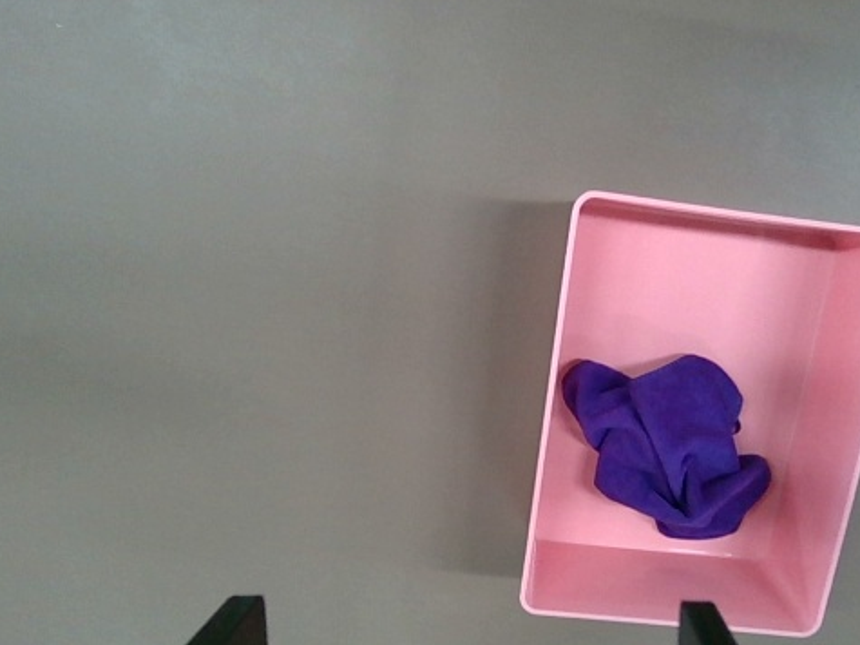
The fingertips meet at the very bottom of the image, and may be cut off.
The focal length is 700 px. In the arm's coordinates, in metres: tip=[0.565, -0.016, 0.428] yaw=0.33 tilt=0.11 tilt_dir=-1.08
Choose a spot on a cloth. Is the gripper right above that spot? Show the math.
Cloth: at (659, 428)
Going straight down, the gripper lands at: (497, 316)
Error right in the image ≈ 0.128 m
Error up in the image ≈ -0.086 m
Image right, in the arm's axes = (cos(yaw), sin(yaw)) = (cos(0.33), sin(0.33)) = (0.946, 0.324)
Image up, in the arm's axes = (-sin(yaw), cos(yaw)) = (-0.324, 0.946)
Move = error right × image right + error up × image up = 0.128 × (0.946, 0.324) + (-0.086) × (-0.324, 0.946) = (0.149, -0.040) m
Goal = tip + move = (0.565, -0.016) + (0.149, -0.040) = (0.714, -0.056) m
Length of the move = √(0.149² + (-0.040)²) = 0.154 m
Lined up (within 0.02 m)? 0.154 ≥ 0.02, so no
